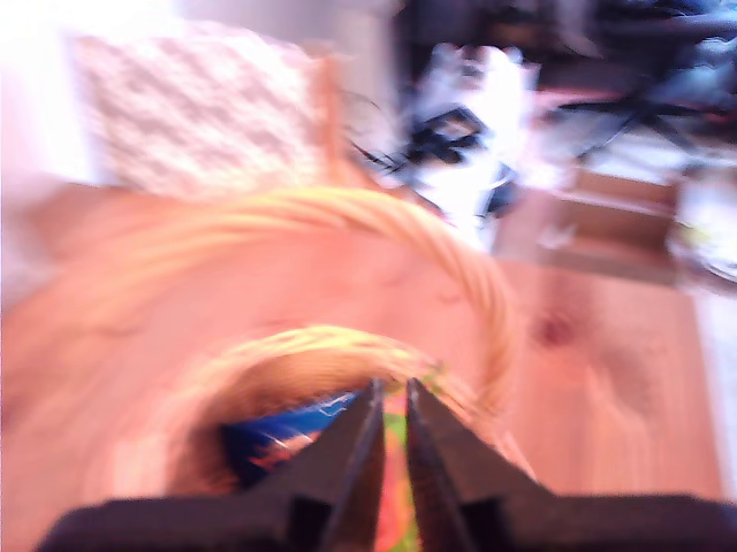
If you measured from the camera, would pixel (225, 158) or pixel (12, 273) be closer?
Pixel (12, 273).
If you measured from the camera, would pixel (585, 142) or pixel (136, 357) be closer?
Pixel (136, 357).
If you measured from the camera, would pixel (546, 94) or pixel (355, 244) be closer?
Pixel (355, 244).
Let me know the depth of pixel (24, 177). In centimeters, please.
~62.2 cm.
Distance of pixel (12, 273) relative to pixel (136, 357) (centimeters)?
~16.5 cm.
